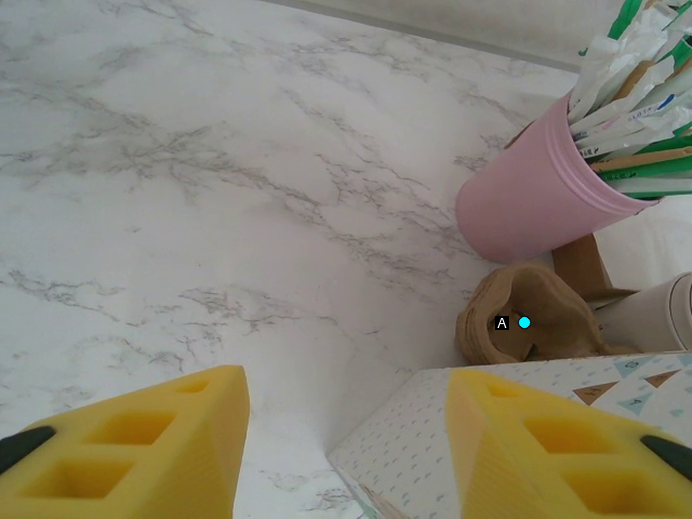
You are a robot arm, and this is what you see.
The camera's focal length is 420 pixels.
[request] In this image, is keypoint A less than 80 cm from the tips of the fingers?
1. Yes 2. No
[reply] 1. Yes
